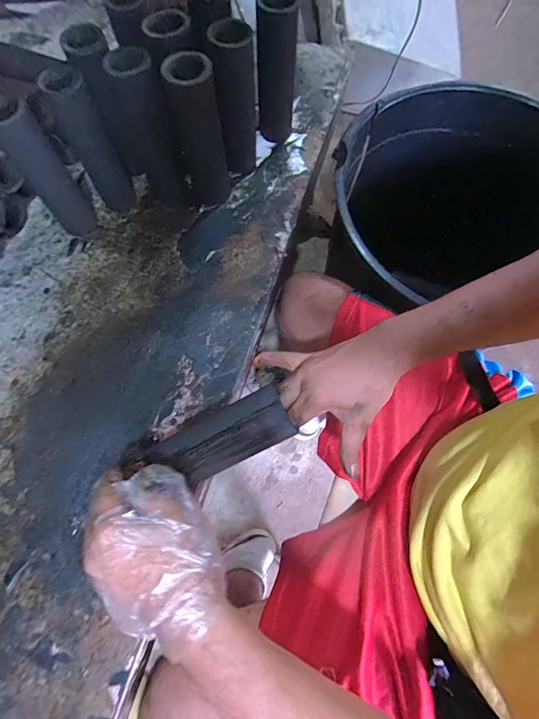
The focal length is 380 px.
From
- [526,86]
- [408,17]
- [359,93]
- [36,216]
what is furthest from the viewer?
[526,86]

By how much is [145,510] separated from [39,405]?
248 millimetres

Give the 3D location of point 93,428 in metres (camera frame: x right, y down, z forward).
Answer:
(-0.209, 0.081, 0.447)

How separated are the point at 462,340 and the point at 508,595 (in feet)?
0.673

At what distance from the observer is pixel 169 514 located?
0.995 feet

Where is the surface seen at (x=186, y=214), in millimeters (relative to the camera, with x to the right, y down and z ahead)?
(-122, -214, 557)

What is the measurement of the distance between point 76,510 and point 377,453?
370 mm

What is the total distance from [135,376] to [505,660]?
440 mm

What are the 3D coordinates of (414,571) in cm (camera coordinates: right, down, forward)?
(14.5, 21.2, 37.7)

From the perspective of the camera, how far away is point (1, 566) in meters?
0.393

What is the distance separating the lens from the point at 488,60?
1.137 m

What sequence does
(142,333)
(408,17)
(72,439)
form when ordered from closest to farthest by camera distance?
(72,439) → (142,333) → (408,17)

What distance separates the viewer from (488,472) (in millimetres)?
316

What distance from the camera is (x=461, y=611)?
326 millimetres

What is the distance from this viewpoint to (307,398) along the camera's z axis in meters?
0.348

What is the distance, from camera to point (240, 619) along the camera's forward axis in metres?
0.279

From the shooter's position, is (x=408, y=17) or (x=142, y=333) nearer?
(x=142, y=333)

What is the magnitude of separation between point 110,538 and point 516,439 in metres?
0.326

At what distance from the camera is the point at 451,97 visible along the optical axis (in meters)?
0.655

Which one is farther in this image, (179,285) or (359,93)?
(359,93)

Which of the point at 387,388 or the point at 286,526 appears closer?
the point at 387,388

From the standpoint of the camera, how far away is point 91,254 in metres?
0.535

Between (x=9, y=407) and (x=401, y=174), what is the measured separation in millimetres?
801
